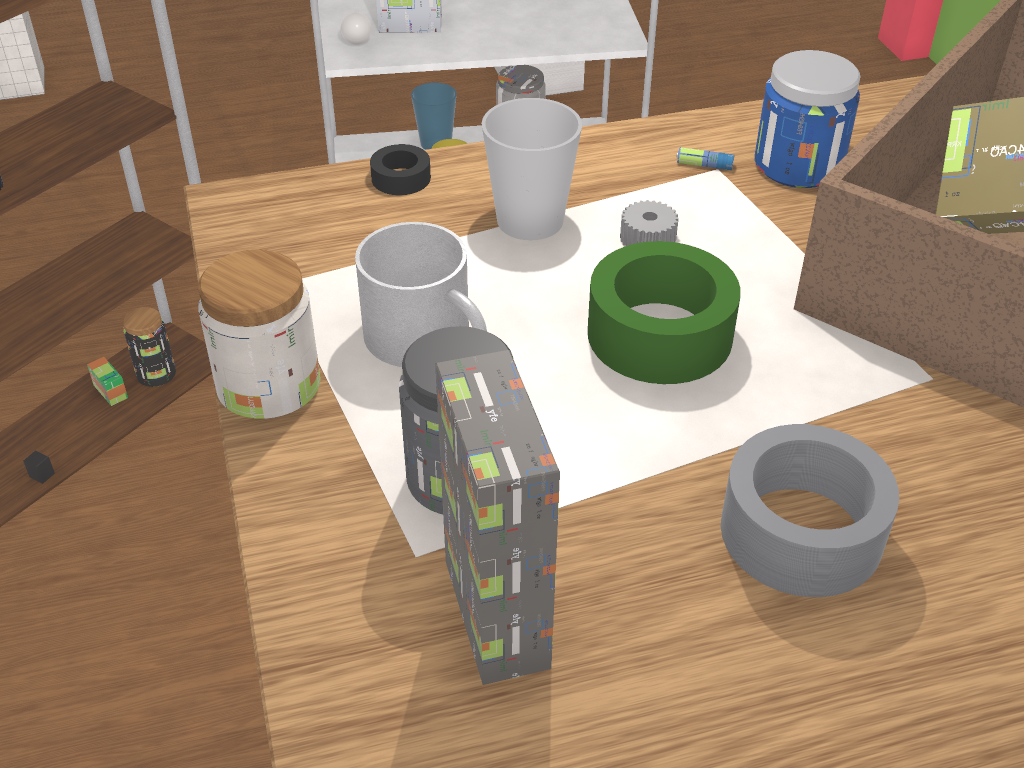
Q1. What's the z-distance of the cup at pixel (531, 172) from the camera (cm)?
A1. about 98.0 cm

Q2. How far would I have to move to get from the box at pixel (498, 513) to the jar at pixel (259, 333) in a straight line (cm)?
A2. about 27.7 cm

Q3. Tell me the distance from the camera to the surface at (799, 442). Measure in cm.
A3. about 80.3 cm

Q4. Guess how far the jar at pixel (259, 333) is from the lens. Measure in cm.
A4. about 82.2 cm

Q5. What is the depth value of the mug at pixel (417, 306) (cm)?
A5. about 88.0 cm

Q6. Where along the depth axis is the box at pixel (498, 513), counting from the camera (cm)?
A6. about 61.9 cm

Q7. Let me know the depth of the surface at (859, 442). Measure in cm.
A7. about 79.9 cm

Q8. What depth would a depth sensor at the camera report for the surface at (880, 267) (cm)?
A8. about 90.0 cm

